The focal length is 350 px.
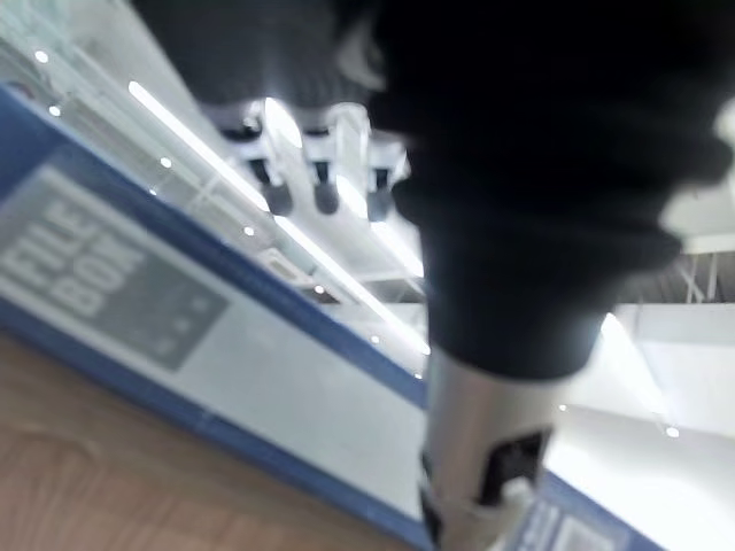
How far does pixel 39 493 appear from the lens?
6.7cm

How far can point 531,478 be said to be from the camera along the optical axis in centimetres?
7.8

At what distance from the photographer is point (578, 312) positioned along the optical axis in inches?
2.25

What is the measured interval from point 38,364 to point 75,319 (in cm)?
1.1

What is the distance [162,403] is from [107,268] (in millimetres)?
33

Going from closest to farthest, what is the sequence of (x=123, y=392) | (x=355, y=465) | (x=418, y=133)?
1. (x=418, y=133)
2. (x=123, y=392)
3. (x=355, y=465)

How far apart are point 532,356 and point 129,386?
0.275 ft

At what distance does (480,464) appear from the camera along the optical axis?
76mm

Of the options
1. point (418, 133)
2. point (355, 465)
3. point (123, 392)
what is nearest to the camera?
point (418, 133)

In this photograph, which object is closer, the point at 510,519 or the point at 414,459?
the point at 510,519

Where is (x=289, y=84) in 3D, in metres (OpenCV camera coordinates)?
(-0.018, -0.041, 0.071)

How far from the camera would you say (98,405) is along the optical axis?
73mm

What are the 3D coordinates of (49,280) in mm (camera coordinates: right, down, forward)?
(-70, 0, 74)

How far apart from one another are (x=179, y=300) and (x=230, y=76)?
0.065 meters

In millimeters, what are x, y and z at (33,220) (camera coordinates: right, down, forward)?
(-74, -13, 74)

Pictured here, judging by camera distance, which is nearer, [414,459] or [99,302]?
[99,302]

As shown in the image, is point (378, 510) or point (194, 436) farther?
point (378, 510)

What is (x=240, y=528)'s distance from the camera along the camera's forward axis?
0.081m

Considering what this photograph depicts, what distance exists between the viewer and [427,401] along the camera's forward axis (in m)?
0.078

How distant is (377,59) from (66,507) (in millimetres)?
102

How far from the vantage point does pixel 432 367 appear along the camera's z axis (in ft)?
0.237

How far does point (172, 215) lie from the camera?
0.107 m

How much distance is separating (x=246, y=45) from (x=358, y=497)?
0.431 feet
